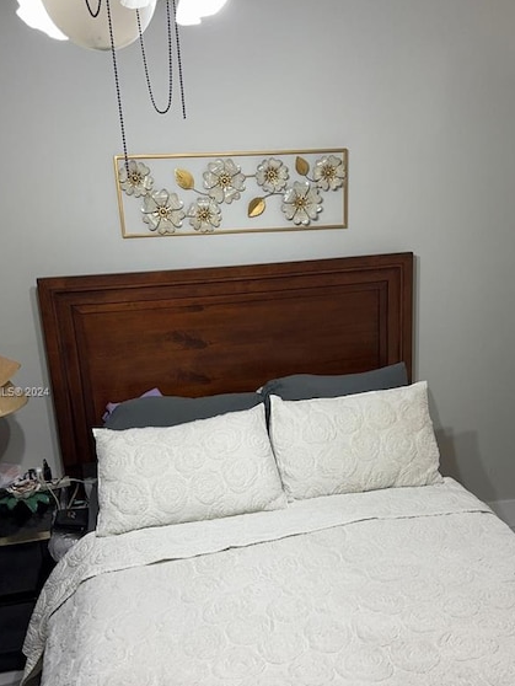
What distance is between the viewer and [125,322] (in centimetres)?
285

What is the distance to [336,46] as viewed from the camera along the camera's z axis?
2.86 metres

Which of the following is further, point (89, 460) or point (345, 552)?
point (89, 460)

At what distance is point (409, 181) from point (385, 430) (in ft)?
3.50

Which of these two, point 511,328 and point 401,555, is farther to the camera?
point 511,328

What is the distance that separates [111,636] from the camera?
1822mm

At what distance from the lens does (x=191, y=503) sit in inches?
93.2

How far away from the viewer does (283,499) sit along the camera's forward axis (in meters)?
2.45

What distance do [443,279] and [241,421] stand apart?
3.76 feet

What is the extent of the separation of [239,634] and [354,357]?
58.8 inches

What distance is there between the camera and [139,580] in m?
2.05

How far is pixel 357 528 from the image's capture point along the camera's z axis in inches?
88.9

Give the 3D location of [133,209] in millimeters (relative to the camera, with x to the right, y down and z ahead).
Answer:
(-473, -506, 2853)

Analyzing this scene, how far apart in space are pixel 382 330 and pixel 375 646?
1.55 metres

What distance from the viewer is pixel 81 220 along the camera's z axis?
112 inches

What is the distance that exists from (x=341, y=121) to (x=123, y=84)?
0.83 m

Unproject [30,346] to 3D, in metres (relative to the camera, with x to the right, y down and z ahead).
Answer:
(-0.89, 0.02, 2.89)

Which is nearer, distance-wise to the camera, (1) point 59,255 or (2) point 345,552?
(2) point 345,552

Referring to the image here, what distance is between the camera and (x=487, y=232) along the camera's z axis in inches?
121

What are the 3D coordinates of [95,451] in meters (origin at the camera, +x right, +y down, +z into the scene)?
(-0.65, 0.44, 2.94)

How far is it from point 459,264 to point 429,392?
22.2 inches
